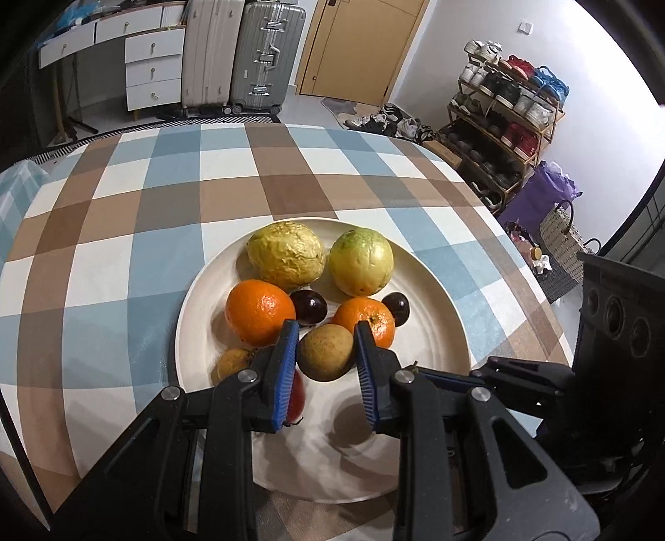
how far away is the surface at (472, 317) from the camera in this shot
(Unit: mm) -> approx. 222 mm
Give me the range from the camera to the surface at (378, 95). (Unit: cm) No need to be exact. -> approx. 206 cm
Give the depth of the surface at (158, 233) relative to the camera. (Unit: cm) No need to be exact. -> approx. 18 cm
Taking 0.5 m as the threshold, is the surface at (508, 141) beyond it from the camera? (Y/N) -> Y
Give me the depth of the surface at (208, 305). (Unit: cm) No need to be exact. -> approx. 15 cm
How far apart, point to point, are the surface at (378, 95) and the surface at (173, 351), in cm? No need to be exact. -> approx. 261 cm
